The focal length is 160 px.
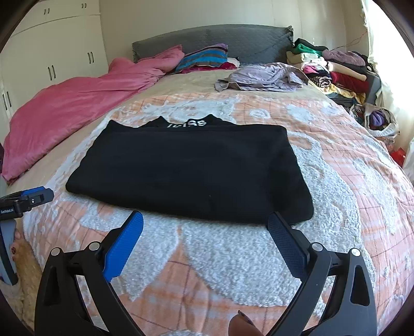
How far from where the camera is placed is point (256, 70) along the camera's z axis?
2.178 feet

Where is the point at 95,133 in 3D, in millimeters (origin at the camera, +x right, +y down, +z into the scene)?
(-388, -127, 449)

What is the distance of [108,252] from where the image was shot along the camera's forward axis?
0.06 m

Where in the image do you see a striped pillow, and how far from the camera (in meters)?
[204,58], 1.363 meters

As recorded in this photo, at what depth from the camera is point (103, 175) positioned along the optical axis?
22.6cm

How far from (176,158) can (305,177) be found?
19.9 centimetres

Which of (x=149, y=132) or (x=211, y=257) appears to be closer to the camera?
(x=211, y=257)

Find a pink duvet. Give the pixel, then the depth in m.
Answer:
(78, 103), 0.542 m

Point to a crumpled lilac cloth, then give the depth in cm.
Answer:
(261, 77), 65.5 cm

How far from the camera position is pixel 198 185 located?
0.19 metres

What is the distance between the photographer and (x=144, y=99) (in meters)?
0.55

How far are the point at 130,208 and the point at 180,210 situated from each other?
0.08 meters

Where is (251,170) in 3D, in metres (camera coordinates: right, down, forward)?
(0.060, 0.001, 0.205)

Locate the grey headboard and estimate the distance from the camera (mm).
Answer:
(232, 41), 1421 mm

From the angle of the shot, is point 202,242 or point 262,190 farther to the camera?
point 262,190

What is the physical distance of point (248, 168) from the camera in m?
0.21

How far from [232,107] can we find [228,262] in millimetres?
421

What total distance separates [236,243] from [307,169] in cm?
17.3

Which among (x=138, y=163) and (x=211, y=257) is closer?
(x=211, y=257)

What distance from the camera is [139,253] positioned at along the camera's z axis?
0.15 meters

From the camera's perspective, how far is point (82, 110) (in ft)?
1.87
